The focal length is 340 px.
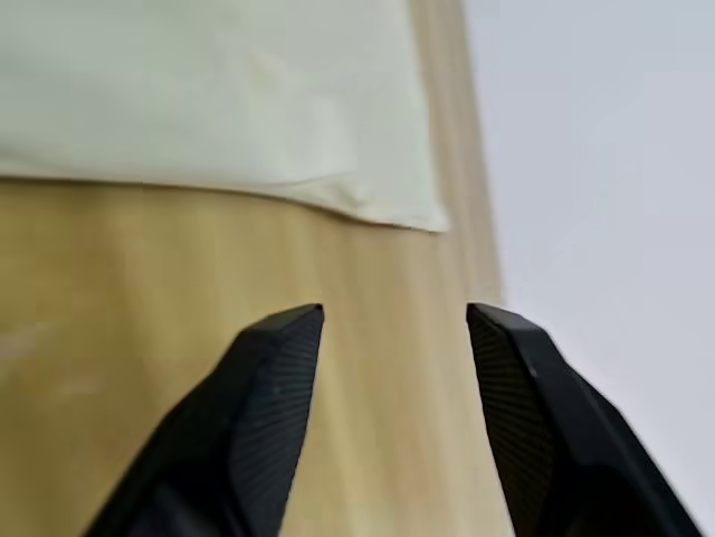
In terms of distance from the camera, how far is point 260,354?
2.74 inches

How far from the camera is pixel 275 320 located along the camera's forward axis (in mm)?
86

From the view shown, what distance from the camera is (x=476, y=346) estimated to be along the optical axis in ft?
0.30

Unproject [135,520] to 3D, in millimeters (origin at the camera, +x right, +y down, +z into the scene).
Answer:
(-37, 37, 54)

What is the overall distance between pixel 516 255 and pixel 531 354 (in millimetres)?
603

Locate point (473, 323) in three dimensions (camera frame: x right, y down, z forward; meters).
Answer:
(0.030, 0.010, 0.095)

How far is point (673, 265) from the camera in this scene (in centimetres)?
52.3

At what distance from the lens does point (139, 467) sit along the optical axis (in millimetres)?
61

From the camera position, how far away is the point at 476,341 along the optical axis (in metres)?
0.09

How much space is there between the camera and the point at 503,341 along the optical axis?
2.84 inches

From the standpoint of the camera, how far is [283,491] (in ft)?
0.26

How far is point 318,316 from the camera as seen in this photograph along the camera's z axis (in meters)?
0.10

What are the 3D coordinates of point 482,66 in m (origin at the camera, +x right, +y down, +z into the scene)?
(0.207, -0.390, 0.600)
